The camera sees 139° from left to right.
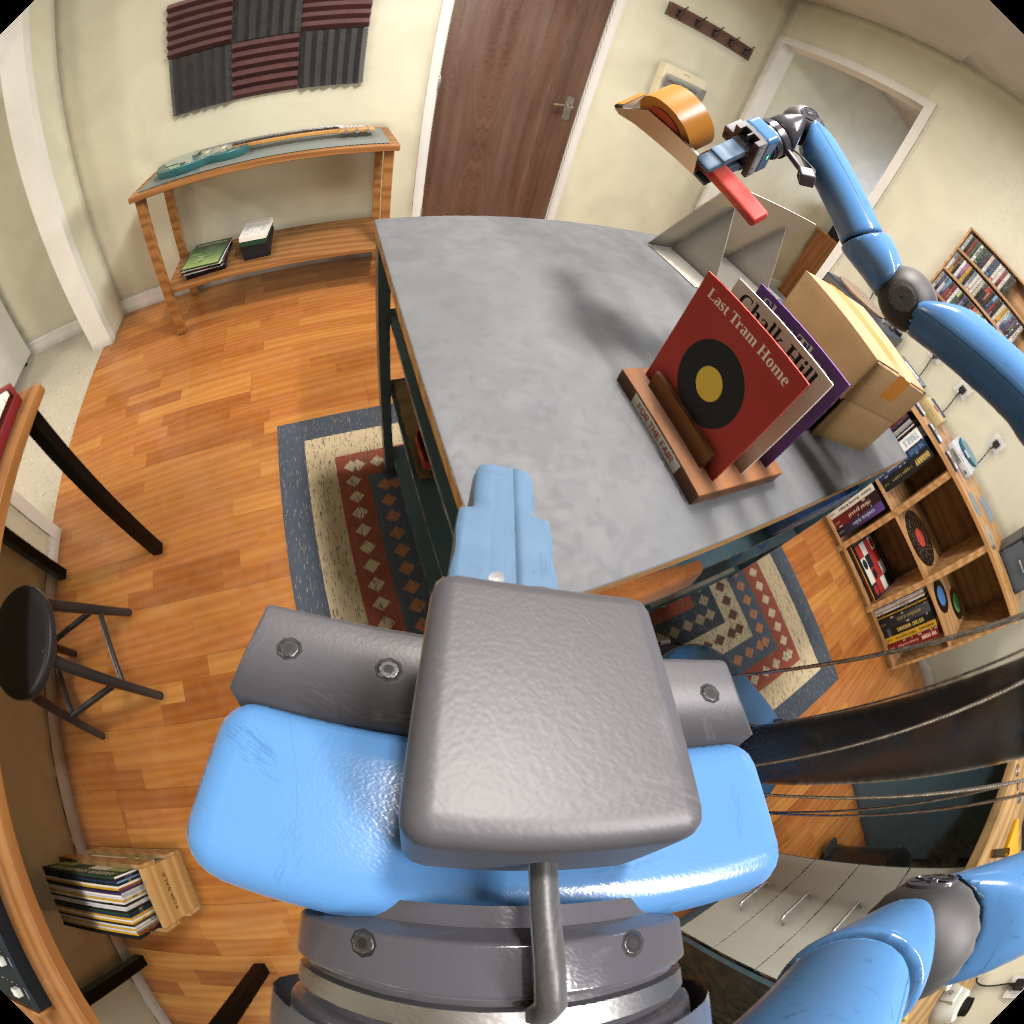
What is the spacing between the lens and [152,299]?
5.161 ft

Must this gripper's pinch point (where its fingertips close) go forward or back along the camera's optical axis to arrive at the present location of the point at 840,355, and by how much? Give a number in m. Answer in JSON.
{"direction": "forward", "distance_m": 0.385}

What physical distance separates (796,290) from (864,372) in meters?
0.248

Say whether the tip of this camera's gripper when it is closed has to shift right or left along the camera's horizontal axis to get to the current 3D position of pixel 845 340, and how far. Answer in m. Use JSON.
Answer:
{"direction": "right", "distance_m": 0.582}

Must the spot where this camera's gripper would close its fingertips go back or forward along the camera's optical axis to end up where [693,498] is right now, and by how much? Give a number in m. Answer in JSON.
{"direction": "forward", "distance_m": 0.318}

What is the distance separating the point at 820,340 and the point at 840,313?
0.069 meters

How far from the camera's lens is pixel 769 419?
1.254 feet

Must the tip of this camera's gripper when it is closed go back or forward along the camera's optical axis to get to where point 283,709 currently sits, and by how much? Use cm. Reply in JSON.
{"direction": "back", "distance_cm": 10.3}

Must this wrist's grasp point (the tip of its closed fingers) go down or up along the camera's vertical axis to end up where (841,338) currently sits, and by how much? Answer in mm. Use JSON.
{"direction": "up", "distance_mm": 298}

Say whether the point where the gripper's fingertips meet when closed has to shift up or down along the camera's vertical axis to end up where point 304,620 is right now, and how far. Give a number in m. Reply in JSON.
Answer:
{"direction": "down", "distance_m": 0.025}

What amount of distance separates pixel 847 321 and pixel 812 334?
0.292 ft

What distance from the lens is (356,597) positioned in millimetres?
1178

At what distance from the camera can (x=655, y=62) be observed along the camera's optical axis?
4.186 feet

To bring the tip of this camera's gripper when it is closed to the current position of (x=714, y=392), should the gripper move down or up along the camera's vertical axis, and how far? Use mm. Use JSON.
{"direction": "up", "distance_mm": 136}

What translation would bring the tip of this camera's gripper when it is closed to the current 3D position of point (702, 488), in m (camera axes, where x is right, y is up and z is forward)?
(0.235, 0.023, 0.314)

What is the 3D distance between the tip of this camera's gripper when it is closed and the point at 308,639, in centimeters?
10.2

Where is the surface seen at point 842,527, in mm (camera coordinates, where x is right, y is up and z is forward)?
(1667, -78, 1674)

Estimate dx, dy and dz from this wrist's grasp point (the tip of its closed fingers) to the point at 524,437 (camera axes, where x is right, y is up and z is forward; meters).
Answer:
(0.020, 0.081, 0.323)

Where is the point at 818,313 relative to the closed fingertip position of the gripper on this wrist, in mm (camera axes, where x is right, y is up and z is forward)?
(576, 364, 422)

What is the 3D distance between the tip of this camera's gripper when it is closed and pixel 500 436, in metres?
0.327
